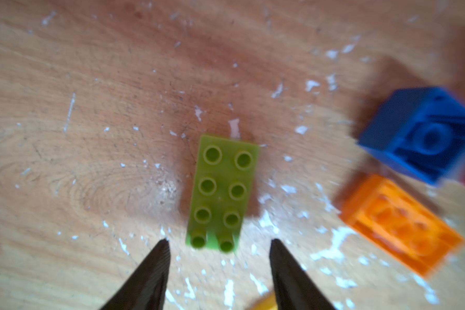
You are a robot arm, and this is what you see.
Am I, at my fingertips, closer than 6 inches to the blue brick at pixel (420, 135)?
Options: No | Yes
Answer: Yes
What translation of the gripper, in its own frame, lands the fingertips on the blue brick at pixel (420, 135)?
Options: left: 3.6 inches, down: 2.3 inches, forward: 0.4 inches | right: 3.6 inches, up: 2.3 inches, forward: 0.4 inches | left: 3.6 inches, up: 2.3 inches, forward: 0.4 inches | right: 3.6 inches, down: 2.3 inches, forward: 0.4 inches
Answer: right: 3.6 inches, up: 2.3 inches, forward: 0.4 inches
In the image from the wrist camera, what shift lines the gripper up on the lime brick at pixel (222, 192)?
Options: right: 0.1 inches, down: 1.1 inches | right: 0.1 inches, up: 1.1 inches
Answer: right: 0.1 inches, up: 1.1 inches
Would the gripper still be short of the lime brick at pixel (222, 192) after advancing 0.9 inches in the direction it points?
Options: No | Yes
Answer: No
